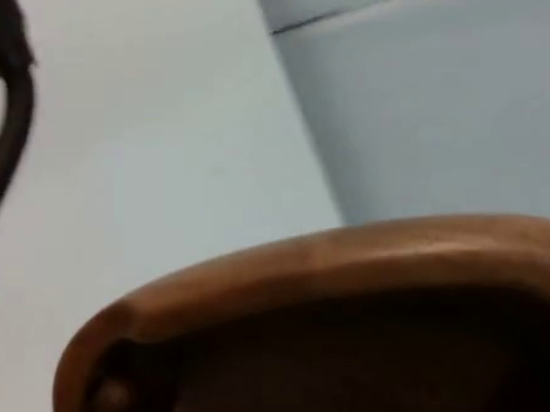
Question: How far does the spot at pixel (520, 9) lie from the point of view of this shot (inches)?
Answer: 20.1 inches

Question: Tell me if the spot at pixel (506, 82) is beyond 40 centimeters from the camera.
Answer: yep

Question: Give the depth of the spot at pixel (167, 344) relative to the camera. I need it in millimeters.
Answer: 125 millimeters

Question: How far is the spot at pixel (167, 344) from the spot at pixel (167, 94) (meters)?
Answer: 0.421 meters

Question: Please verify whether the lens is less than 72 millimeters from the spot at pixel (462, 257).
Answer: nope

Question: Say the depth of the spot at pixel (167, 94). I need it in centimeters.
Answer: 53.0 centimeters

